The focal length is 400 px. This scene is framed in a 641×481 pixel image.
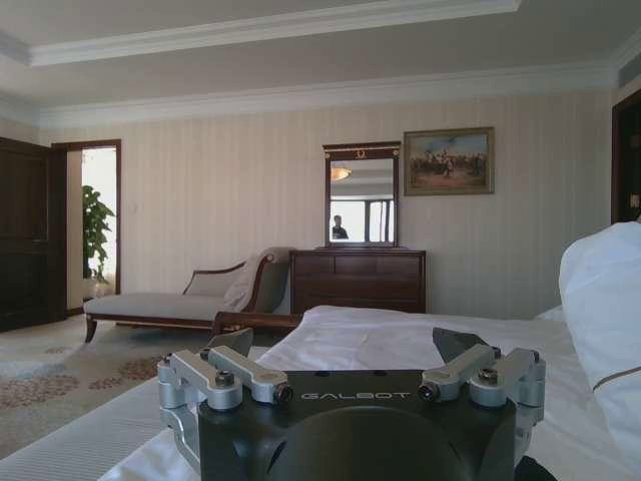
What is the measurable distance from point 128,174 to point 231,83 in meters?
1.577

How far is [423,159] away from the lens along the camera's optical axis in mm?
3695

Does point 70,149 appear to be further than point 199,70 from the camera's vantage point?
Yes

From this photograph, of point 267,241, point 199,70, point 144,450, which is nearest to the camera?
point 144,450

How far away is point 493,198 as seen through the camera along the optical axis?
3.574 meters

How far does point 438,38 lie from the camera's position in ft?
9.807

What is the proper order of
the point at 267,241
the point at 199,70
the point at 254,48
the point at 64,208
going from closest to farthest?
the point at 254,48, the point at 199,70, the point at 267,241, the point at 64,208

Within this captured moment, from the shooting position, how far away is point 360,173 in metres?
3.787

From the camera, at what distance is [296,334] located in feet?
4.698

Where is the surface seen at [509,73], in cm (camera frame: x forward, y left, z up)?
(352.6, -169.3, 154.6)

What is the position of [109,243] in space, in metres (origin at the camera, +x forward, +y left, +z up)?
(4.866, 2.617, 0.030)

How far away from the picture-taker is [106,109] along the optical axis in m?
4.394

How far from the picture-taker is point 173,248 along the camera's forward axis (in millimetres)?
4248

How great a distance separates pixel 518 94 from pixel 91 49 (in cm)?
370.7

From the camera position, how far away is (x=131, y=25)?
3.027 m

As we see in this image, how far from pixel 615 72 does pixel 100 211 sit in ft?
18.097

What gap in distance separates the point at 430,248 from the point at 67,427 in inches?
124.88

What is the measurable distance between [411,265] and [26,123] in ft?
14.677

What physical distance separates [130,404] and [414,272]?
246.4cm

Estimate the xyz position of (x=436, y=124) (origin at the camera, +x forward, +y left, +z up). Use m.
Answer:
(3.678, -1.074, 1.127)

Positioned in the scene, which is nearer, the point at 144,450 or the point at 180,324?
the point at 144,450

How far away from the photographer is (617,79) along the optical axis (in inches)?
129.03

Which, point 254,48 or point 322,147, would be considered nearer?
point 254,48
